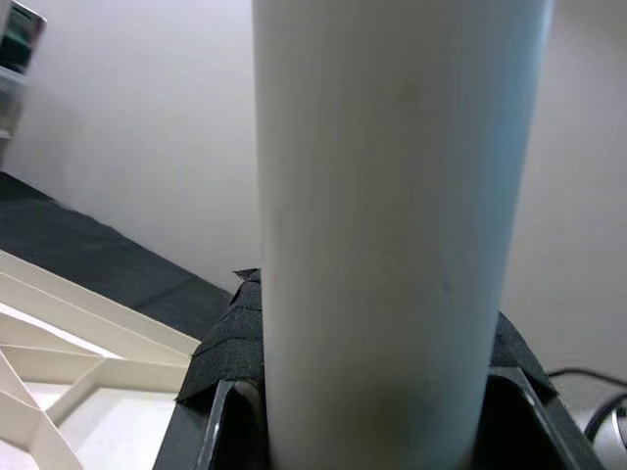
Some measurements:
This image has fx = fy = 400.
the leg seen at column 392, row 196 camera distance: 5.1 cm.
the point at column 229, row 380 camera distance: 6.3 cm.
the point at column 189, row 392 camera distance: 6.3 cm.
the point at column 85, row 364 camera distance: 39.6 cm.
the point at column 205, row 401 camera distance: 6.2 cm.
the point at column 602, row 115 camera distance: 83.7 cm.
